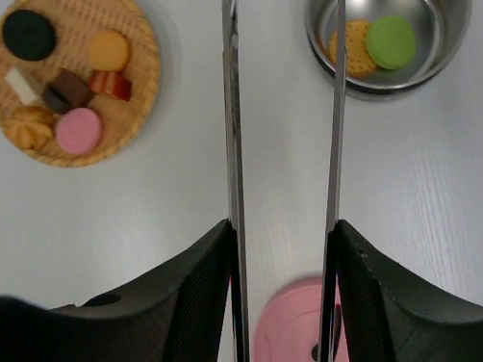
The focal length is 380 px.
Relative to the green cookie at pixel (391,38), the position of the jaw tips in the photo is lower.
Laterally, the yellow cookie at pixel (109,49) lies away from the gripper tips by 0.162 m to the left.
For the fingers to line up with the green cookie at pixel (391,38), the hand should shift 0.086 m to the right.
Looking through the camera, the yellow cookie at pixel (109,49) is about 0.341 m away.
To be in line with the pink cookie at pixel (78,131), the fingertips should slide 0.191 m to the left.
